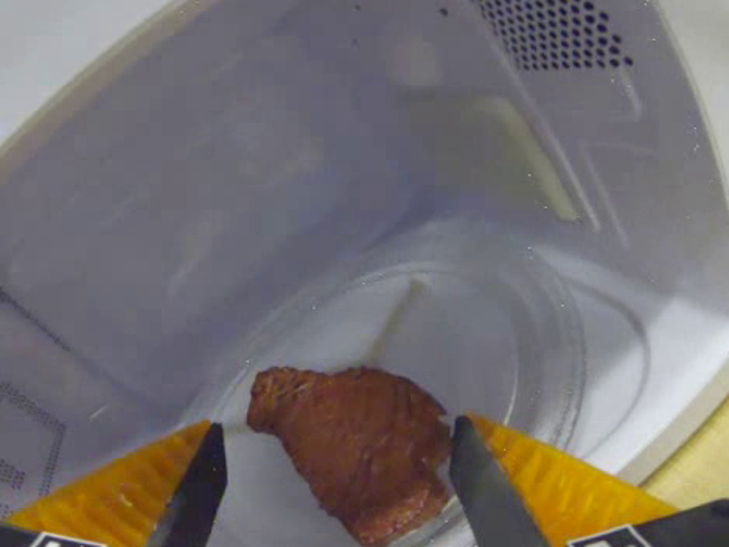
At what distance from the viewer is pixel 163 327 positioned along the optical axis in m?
0.302

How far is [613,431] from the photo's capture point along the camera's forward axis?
0.155m

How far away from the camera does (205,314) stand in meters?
0.317

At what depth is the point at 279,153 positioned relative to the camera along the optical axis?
1.001ft

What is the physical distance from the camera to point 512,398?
0.199 m

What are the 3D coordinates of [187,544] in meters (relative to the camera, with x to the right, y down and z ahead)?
(-0.039, 0.074, 0.097)

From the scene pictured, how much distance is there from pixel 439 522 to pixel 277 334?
0.633ft

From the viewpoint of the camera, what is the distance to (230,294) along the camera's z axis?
32.3 cm

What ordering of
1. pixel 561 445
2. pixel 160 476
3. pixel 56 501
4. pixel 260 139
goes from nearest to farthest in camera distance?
pixel 56 501 → pixel 160 476 → pixel 561 445 → pixel 260 139

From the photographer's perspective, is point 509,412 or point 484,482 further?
point 509,412

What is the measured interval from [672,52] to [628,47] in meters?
0.015

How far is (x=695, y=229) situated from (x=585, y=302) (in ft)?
0.249

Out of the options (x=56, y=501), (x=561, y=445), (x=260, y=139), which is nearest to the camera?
(x=56, y=501)

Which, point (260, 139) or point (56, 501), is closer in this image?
point (56, 501)

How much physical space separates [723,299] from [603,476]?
0.094m

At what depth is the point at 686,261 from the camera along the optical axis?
0.514 feet

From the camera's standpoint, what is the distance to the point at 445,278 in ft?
0.930

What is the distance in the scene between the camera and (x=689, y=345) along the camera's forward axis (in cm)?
15.7

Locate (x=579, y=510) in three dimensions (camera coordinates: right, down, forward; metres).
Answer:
(0.049, 0.060, 0.093)

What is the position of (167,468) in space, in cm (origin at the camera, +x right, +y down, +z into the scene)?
(-5.0, 5.9, 11.5)

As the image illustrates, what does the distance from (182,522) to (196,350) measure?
234 millimetres

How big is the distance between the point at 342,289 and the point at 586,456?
0.685 ft

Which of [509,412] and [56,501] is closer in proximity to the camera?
[56,501]
